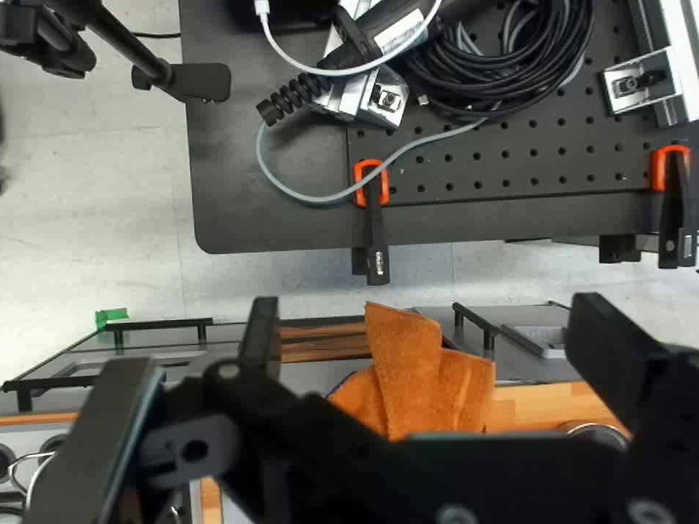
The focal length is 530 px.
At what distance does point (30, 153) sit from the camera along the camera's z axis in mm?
1180

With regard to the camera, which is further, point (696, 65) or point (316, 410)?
point (696, 65)

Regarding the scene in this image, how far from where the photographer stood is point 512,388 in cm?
67.6

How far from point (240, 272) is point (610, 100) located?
88.2 cm

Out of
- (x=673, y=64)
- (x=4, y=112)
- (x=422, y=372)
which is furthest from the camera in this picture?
(x=4, y=112)

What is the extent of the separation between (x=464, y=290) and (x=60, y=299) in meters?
0.951

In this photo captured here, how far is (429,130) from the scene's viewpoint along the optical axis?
0.548m

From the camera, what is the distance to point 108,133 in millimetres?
1190

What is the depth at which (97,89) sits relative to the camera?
118.2 centimetres

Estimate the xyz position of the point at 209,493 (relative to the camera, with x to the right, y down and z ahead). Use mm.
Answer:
(-168, 277, 637)

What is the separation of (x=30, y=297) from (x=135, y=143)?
42.4cm

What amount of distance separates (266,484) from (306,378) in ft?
2.185

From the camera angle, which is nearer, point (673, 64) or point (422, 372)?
point (673, 64)

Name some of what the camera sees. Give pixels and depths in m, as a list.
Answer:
- black table [281, 226]: 0.579 m
- orange towel [427, 378]: 0.647 m

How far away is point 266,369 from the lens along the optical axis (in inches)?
4.74

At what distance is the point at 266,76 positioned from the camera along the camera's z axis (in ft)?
1.862

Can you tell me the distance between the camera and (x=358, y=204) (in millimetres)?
561

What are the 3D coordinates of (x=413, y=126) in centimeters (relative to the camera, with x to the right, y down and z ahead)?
(6.6, -13.8, 54.9)
